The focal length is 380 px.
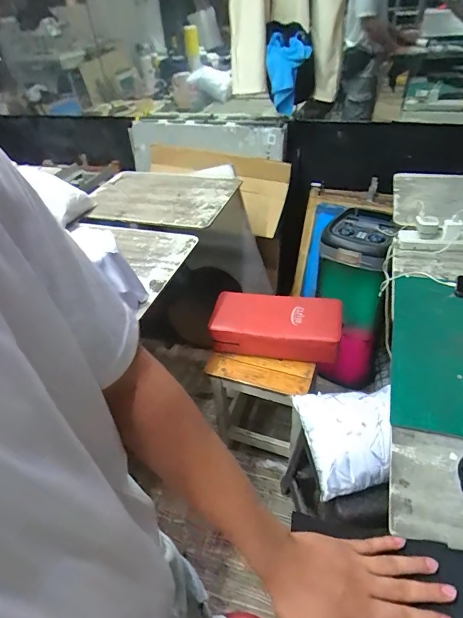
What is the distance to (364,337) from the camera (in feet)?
4.676

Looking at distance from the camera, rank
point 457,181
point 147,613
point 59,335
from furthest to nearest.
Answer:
point 457,181 > point 147,613 > point 59,335

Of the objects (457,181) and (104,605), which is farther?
(457,181)

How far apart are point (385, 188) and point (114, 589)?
1.668 m

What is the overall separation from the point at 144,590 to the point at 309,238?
1665mm

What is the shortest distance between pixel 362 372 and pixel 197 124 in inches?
49.71

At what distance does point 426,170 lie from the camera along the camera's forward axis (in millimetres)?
1373

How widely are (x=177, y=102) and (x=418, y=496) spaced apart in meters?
2.478

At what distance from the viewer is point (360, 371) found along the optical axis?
151.8cm

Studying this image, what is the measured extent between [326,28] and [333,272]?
2.822ft

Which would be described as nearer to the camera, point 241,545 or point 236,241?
point 241,545

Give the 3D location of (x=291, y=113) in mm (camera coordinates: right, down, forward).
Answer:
(254, -826, 1617)

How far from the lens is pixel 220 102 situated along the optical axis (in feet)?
7.927

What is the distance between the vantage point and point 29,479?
218 mm

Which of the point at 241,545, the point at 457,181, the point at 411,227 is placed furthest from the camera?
the point at 457,181

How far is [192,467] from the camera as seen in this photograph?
379 mm

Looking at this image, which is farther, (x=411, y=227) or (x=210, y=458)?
(x=411, y=227)

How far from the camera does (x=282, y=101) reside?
1.372 metres

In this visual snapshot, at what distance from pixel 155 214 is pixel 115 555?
45.32 inches

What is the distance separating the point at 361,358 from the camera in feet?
4.874

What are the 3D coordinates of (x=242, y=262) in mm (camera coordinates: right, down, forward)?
(50, -210, 1737)

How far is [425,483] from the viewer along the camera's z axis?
59.8cm

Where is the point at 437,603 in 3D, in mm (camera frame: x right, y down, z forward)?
(204, 292, 379)
